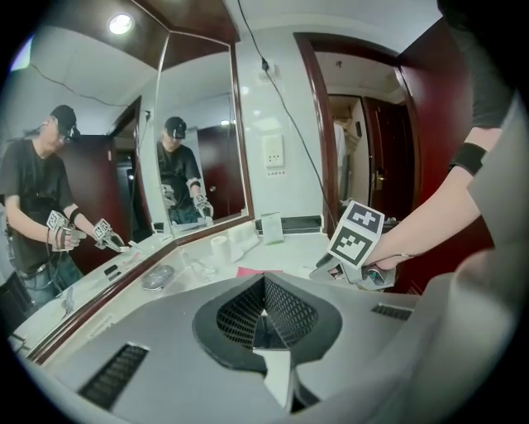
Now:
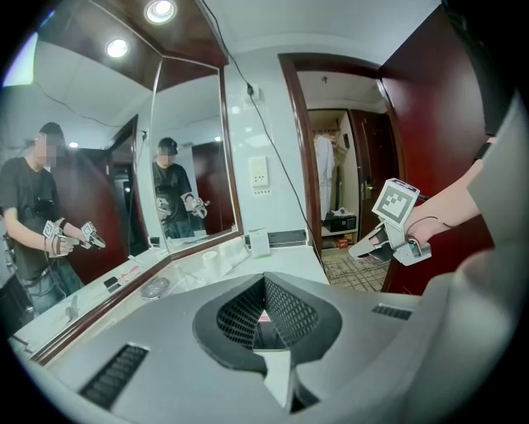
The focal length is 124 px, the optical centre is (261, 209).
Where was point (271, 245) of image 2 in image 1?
[284, 231]
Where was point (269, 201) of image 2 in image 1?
[283, 184]
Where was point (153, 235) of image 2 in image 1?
[157, 221]
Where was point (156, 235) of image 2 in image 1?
[160, 220]
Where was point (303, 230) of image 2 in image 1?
[319, 216]
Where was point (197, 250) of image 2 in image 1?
[204, 235]
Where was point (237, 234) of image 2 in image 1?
[248, 218]
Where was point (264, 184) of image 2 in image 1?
[278, 164]
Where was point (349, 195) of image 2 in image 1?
[358, 186]
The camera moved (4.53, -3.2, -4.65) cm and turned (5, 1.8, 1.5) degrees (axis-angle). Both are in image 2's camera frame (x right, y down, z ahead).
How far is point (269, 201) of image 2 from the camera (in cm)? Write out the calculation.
Same point in image 1: (283, 184)
Lens distortion: small
With the camera's turn undone = (283, 184) rotated by (-5, -1.8, -1.5) degrees = (278, 195)
Parallax in x = 278 − 269 = 9 px, too small to triangulate
Estimated depth ≈ 64.2 cm
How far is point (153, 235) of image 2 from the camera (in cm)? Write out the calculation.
Same point in image 1: (157, 221)
Lens distortion: too large to triangulate
Estimated depth ≈ 78.7 cm
